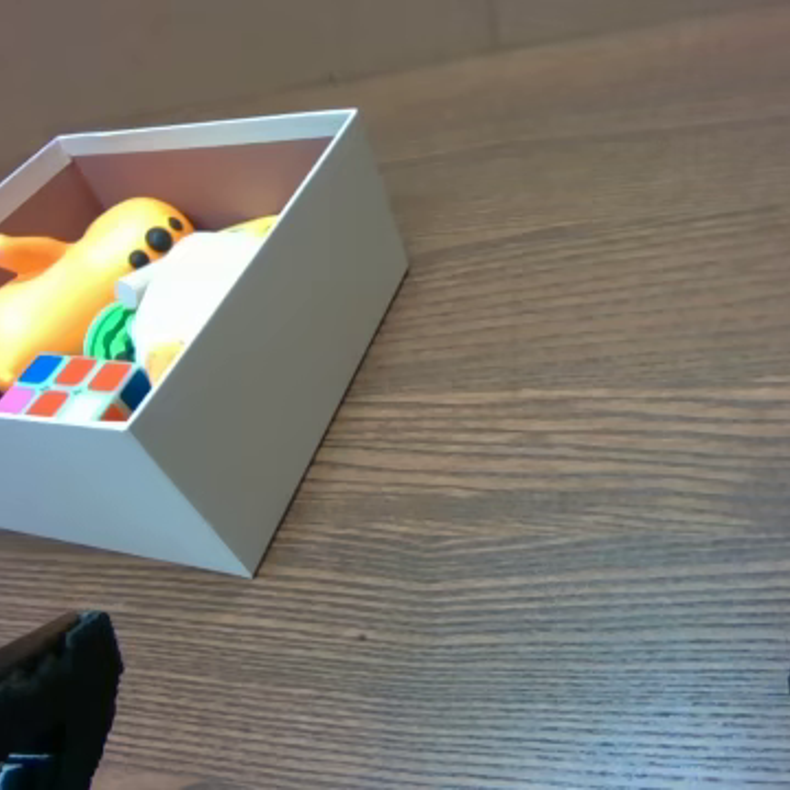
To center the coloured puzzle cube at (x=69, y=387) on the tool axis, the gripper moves 154mm left and 46mm down.
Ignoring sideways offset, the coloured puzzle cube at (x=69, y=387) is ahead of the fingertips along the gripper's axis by 189mm.
